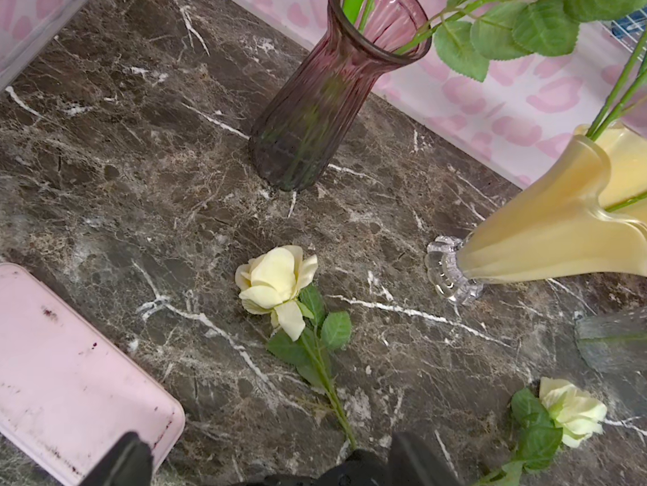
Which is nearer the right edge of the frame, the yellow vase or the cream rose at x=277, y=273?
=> The yellow vase.
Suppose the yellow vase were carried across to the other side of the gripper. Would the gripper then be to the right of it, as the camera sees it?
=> Yes.
